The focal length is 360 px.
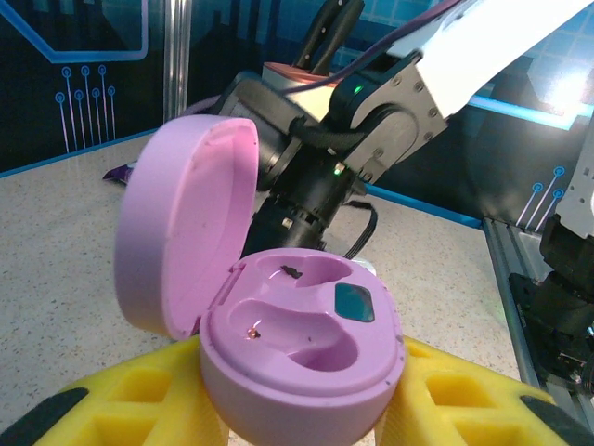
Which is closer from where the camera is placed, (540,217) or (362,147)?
(362,147)

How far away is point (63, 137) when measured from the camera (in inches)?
24.52

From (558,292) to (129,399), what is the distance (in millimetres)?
480

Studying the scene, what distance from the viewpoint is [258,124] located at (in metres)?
0.249

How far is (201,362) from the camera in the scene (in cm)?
7.1

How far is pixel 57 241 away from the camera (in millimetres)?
414

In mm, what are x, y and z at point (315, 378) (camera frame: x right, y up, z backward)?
(3, -26, -60)

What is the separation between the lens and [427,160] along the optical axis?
0.718m

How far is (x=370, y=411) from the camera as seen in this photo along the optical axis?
64 millimetres

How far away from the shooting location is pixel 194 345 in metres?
0.083

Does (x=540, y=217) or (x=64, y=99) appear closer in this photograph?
(x=64, y=99)

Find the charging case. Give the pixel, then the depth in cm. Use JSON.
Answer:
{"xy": [306, 348], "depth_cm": 7.2}

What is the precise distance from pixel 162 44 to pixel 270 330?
0.851 metres

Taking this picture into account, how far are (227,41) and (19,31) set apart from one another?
37.0cm

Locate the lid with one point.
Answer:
(187, 242)

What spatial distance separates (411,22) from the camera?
0.869 ft

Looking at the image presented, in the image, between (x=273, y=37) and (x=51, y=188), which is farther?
(x=273, y=37)

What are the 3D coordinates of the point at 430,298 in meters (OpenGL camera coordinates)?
(0.168, -0.096, -0.455)

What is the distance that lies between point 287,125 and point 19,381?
0.276 m
